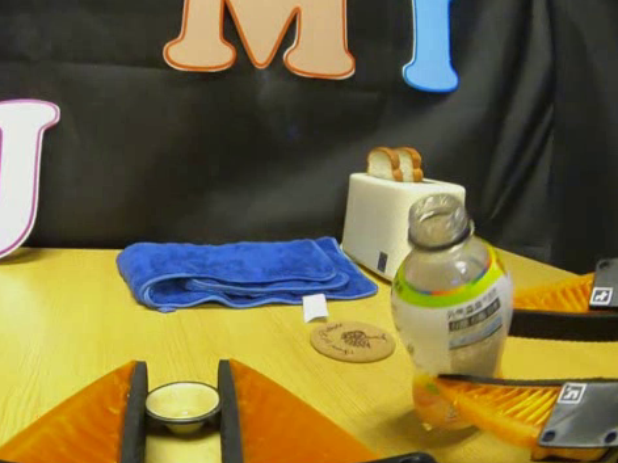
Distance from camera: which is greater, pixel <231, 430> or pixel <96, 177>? pixel <96, 177>
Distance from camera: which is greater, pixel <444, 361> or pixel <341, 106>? pixel <341, 106>
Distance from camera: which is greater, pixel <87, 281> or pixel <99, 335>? pixel <87, 281>
